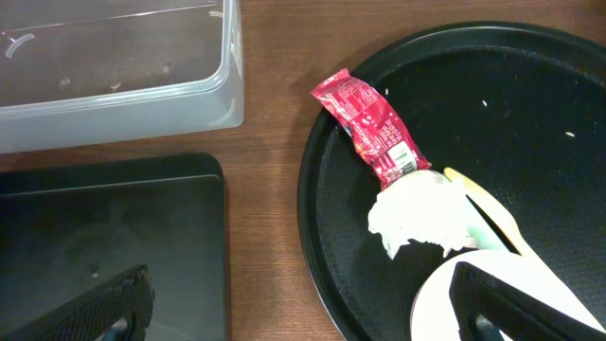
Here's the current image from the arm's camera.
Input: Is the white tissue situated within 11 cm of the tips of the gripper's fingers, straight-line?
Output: no
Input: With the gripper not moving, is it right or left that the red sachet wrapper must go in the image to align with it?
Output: left
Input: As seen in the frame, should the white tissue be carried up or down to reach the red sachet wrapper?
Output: up
